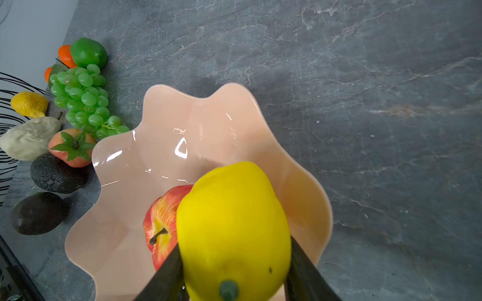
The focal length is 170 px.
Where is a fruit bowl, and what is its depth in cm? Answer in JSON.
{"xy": [193, 135], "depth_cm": 19.3}
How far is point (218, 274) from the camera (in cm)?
6.1
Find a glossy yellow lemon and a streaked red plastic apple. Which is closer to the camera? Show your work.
Glossy yellow lemon: at (233, 229), depth ≈ 6.6 cm
Streaked red plastic apple: at (159, 221), depth ≈ 13.5 cm
Comparison: 6.6 < 13.5
Closer: glossy yellow lemon
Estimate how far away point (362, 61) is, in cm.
16.6
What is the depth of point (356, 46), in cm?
17.0
